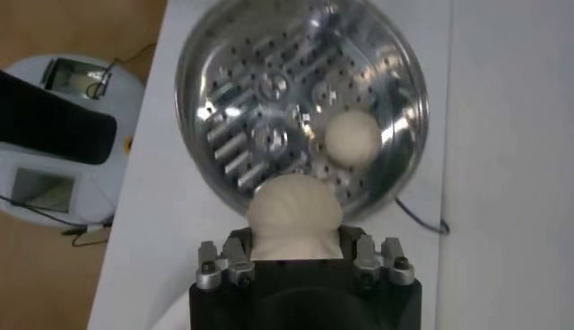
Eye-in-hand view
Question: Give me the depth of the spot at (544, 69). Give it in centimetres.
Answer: Its depth is about 66.8cm.

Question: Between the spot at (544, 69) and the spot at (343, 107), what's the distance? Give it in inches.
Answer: roughly 23.0in

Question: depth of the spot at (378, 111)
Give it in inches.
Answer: Close to 16.7in.

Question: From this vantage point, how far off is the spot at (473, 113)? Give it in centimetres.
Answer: Its depth is about 62.8cm.

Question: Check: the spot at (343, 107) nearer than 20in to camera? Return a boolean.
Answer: True

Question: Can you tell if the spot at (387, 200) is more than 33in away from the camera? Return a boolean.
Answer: False

